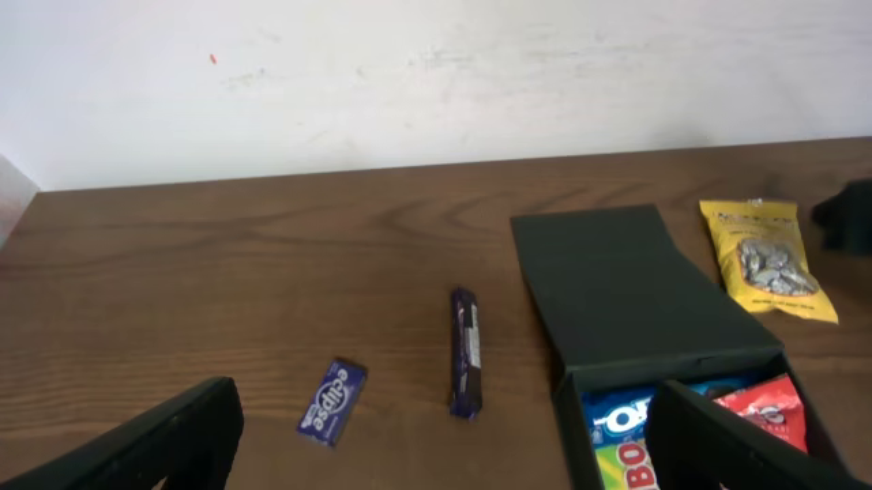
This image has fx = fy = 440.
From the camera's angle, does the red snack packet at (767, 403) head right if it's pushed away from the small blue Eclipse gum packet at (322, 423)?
yes
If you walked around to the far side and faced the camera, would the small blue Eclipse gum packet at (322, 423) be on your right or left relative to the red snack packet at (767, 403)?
right
